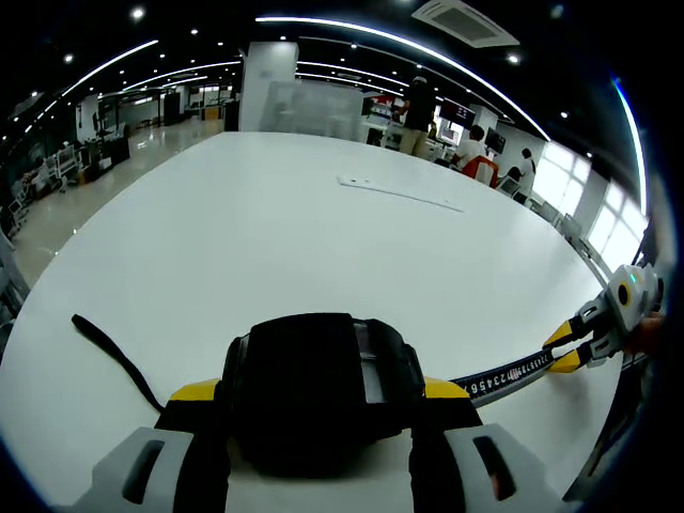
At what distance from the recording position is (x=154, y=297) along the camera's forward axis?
155 millimetres

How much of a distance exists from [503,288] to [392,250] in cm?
16.1

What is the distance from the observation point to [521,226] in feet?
1.430

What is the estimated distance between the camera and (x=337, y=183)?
1.213 feet

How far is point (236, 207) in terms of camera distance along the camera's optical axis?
0.272 m

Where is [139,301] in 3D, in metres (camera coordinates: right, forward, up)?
(-0.172, 0.147, -0.028)

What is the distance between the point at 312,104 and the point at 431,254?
941 mm

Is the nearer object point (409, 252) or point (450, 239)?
point (409, 252)

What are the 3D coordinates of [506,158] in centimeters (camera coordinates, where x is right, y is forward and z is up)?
(414.6, 371.3, 267.6)

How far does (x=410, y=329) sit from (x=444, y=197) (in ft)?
1.208

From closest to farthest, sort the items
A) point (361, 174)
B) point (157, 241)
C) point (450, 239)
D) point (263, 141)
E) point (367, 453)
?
point (367, 453), point (157, 241), point (450, 239), point (361, 174), point (263, 141)

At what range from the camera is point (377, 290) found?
200 millimetres

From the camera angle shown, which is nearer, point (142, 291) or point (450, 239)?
point (142, 291)

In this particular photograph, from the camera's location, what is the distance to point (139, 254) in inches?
7.32

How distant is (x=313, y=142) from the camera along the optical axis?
614 mm

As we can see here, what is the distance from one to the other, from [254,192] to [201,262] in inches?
6.17

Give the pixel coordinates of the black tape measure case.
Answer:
(315, 390)

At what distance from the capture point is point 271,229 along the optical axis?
0.246m
